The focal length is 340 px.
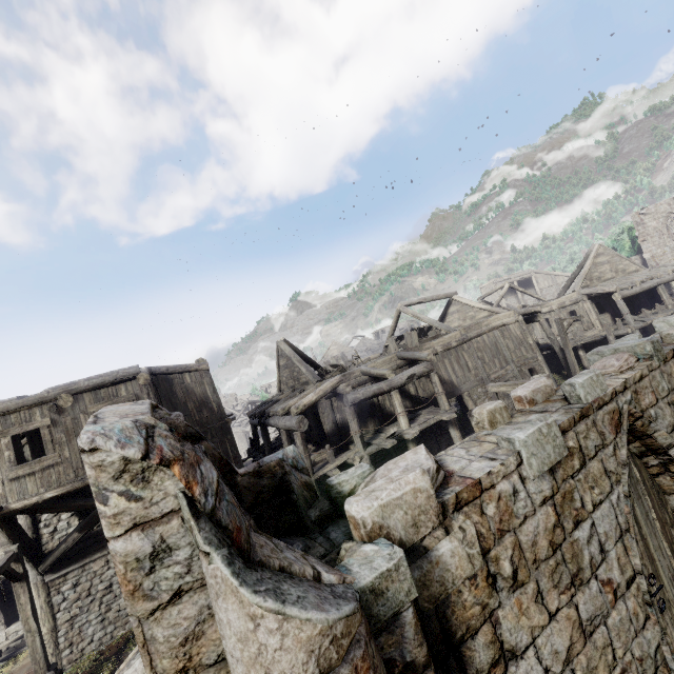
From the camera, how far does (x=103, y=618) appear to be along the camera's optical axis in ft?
38.6

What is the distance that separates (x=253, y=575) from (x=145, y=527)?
0.52 metres

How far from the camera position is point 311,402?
13.5 m

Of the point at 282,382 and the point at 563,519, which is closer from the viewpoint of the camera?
the point at 563,519

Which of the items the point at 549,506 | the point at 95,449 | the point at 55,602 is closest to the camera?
the point at 95,449

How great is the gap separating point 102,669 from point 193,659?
13965mm

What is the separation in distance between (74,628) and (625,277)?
36.9 metres

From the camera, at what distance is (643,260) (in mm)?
37562

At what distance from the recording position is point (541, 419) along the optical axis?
3.35 meters

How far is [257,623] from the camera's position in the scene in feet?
4.54

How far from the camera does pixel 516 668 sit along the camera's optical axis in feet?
8.59

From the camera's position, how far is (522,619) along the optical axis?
273 centimetres

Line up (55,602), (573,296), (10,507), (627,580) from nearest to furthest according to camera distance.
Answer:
1. (627,580)
2. (10,507)
3. (55,602)
4. (573,296)

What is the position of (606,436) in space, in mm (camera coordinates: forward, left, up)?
(3805, -3038, -1124)

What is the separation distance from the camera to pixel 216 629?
4.96 feet

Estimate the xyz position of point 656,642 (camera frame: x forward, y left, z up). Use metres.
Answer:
(3.43, -3.25, -3.12)

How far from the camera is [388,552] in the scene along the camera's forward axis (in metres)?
2.00

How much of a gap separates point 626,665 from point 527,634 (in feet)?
4.78

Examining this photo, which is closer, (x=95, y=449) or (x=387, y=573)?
(x=95, y=449)

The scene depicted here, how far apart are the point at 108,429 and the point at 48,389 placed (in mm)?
12484

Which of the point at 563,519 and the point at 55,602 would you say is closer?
the point at 563,519

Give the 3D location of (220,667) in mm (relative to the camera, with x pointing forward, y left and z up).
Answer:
(1493, 516, -1463)

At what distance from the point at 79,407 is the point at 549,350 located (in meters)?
28.6
